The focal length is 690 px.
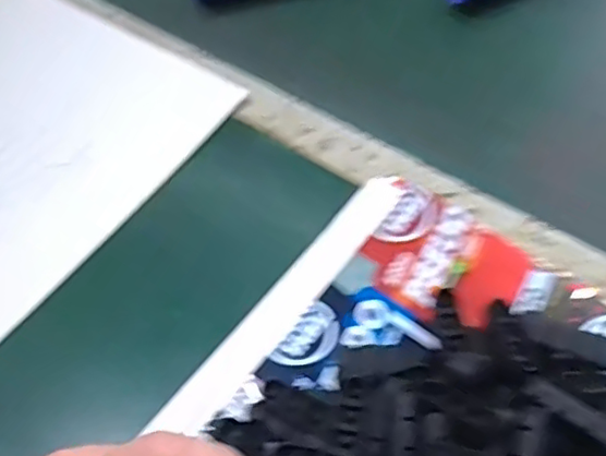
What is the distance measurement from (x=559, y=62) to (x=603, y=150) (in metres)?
0.078

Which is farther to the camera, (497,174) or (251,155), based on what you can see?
(497,174)

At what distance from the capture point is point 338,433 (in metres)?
0.303

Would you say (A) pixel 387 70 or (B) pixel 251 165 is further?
(A) pixel 387 70

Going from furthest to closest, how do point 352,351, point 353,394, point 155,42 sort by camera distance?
point 155,42 > point 352,351 > point 353,394

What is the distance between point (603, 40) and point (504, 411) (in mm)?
368

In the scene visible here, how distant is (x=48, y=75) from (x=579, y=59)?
40.4 centimetres

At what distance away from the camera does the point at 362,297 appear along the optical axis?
39.5 centimetres

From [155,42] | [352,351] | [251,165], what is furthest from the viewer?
[155,42]

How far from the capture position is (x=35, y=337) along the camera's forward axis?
1.320 ft

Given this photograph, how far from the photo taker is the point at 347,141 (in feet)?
1.558

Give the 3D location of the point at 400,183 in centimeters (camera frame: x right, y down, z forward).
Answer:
(6.0, -2.7, 43.0)

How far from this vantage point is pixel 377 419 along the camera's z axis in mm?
312

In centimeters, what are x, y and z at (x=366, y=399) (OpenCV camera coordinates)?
(3.0, 8.0, 31.9)

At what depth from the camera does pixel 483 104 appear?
55.8cm

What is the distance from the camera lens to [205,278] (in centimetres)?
44.5

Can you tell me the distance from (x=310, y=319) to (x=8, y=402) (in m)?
0.178

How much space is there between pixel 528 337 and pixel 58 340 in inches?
10.47

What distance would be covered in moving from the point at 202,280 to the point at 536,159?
0.952 ft

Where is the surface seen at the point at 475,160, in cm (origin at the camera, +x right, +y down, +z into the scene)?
(13.8, -5.3, 56.3)

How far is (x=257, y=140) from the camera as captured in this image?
1.577 ft

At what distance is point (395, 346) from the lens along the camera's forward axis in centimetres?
37.4

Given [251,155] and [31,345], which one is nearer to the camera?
[31,345]
